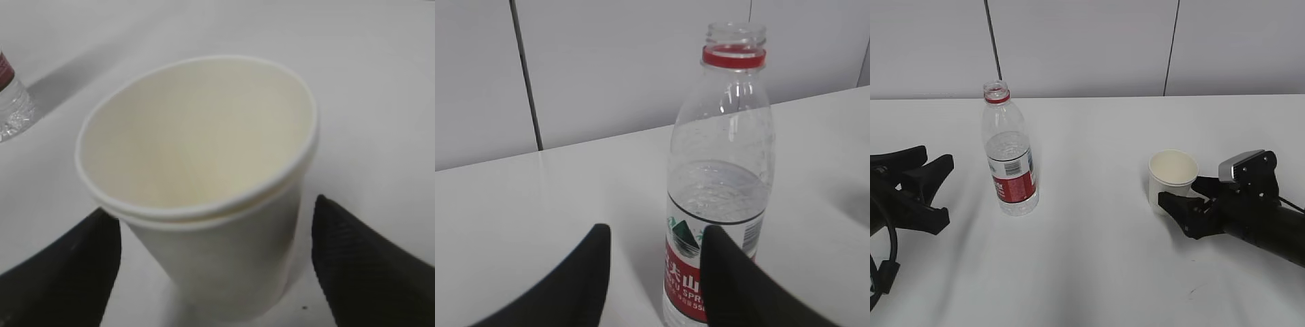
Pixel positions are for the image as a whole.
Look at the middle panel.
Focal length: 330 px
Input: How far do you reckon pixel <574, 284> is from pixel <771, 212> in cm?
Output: 34
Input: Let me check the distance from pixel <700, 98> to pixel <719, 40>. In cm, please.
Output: 3
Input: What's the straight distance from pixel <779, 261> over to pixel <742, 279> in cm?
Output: 26
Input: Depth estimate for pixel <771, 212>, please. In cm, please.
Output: 38
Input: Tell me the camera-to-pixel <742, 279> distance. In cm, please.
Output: 8
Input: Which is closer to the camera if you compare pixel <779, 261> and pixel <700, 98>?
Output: pixel <700, 98>
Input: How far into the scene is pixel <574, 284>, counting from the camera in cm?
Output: 8
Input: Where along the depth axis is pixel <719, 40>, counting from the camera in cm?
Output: 16
